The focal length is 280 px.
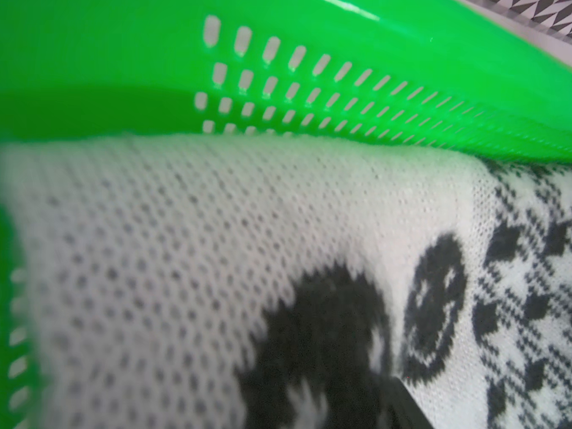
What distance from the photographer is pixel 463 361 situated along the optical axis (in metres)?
0.139

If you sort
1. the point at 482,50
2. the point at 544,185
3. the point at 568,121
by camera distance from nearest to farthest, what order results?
the point at 482,50
the point at 568,121
the point at 544,185

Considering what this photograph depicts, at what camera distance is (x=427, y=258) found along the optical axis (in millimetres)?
109

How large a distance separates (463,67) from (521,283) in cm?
12.7

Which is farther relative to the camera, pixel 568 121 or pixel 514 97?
pixel 568 121

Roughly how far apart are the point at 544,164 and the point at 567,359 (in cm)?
11.3

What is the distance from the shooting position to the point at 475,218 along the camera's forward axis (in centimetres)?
12.3

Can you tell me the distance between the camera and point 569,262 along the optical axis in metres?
0.151

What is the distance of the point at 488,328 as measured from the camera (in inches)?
5.75

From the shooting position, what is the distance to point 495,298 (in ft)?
0.477

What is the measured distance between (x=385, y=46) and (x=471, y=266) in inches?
4.24

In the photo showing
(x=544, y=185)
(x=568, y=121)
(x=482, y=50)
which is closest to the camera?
(x=482, y=50)

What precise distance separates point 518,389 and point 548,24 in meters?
0.439

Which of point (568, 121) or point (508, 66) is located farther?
point (568, 121)

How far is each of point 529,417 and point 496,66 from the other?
186 mm

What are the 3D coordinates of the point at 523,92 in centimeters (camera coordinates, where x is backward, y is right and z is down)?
(-9.1, 7.9, -3.8)

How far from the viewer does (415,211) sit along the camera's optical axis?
10.0 cm

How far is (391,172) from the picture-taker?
0.096 meters

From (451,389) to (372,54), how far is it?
144 millimetres

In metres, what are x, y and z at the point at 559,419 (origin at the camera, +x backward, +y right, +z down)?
(-0.166, 0.165, 0.116)

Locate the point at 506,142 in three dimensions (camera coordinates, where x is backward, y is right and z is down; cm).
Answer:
(-12.9, 10.3, -3.1)

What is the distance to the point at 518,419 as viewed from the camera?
0.513 feet

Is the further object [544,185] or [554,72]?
[544,185]
